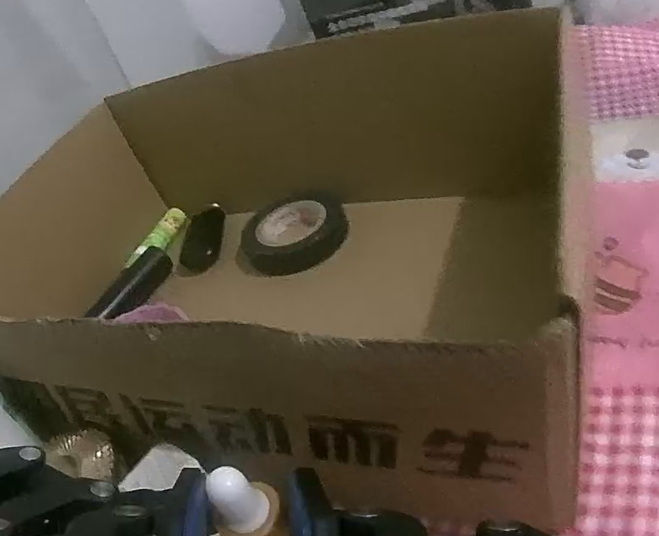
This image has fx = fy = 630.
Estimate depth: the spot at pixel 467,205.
36.4 centimetres
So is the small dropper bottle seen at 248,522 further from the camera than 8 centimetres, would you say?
yes
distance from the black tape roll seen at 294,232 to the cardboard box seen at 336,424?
21.2 centimetres
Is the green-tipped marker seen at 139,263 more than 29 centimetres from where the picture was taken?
yes
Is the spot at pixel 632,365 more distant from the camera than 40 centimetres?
no
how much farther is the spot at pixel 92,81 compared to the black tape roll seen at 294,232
96.2 centimetres
